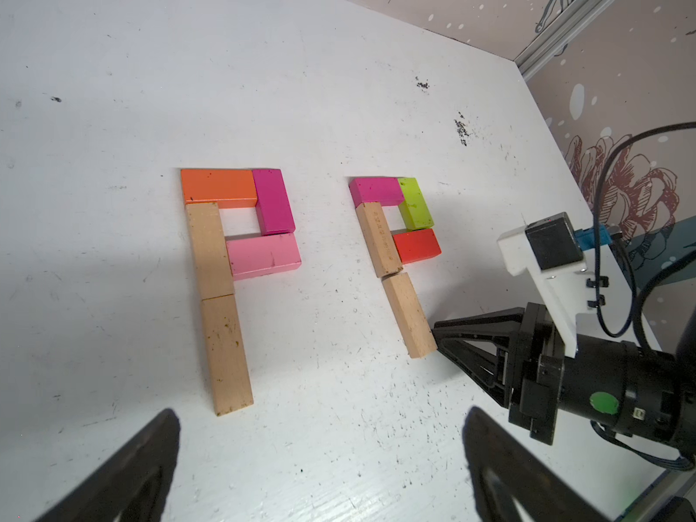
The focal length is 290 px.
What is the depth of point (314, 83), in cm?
36.7
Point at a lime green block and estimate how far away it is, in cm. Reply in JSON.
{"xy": [415, 204], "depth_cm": 34.1}
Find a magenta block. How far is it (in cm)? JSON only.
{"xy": [272, 200], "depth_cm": 26.6}
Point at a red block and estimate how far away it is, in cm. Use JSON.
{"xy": [417, 243], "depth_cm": 32.1}
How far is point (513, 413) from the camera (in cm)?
22.6
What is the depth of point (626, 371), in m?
0.197
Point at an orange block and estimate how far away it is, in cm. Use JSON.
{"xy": [218, 185], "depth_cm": 25.1}
